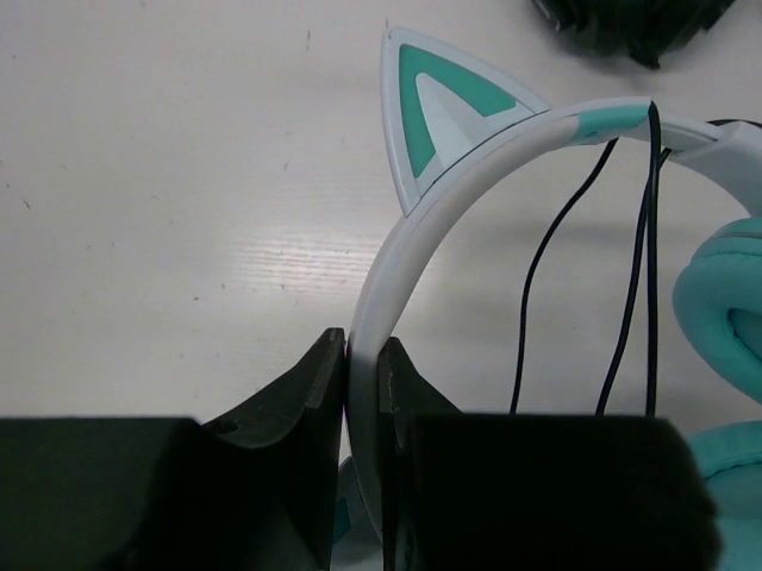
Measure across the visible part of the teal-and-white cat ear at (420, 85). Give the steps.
Physical span ≈ 3.9 cm
Endpoints: (384, 37), (469, 150)
Span in pixels = sqrt((469 - 384)^2 + (150 - 37)^2) = 141 px
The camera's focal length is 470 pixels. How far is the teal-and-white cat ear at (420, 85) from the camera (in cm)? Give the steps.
Distance from the camera = focal length * physical span / span in pixels = 470 * 3.9 / 141 = 13.0 cm
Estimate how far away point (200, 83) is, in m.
0.387
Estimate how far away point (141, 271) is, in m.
0.392
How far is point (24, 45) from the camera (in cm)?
41.1
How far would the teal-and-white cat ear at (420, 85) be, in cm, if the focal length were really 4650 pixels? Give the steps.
Distance from the camera = focal length * physical span / span in pixels = 4650 * 3.9 / 141 = 128.6 cm
